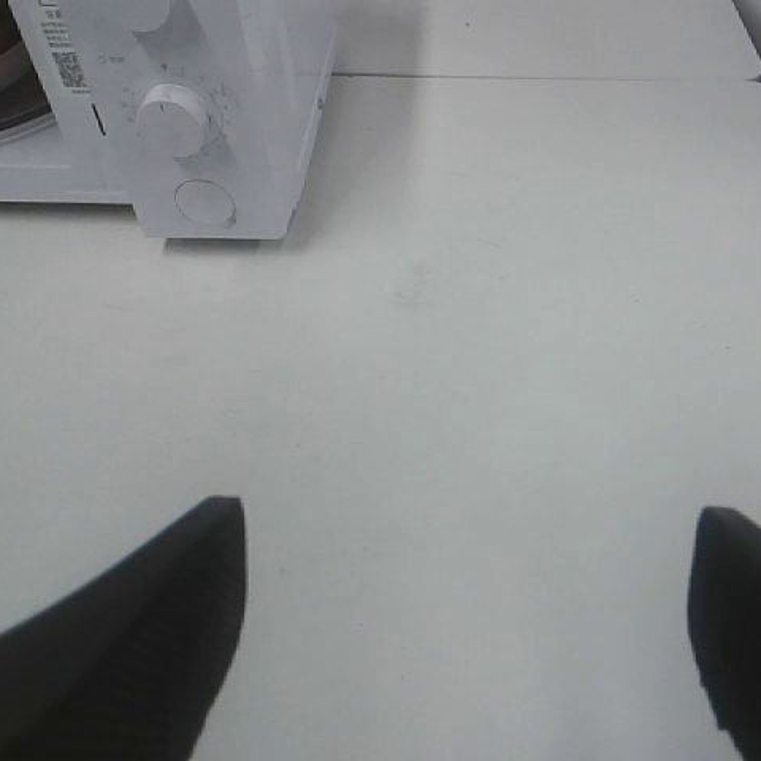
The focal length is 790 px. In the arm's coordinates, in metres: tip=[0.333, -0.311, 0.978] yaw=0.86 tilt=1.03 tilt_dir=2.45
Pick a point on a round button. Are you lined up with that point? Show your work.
Round button: pixel (205, 202)
Going straight down, the gripper lands: below the image
Offset right in the image ≈ -0.170 m
Offset up in the image ≈ 0.330 m
Image right, in the arm's axes = (cos(yaw), sin(yaw)) = (cos(0.86), sin(0.86)) = (0.652, 0.758)
Image up, in the arm's axes = (-sin(yaw), cos(yaw)) = (-0.758, 0.652)
Move = offset right · image right + offset up · image up = -0.170 · (0.652, 0.758) + 0.330 · (-0.758, 0.652) = (-0.361, 0.086) m
Target = tip + move = (0.333, -0.311) + (-0.361, 0.086) = (-0.028, -0.225) m
Length of the move = √((-0.361)² + 0.086²) = 0.371 m
Lined up (within 0.02 m)? 0.371 ≥ 0.02, so no
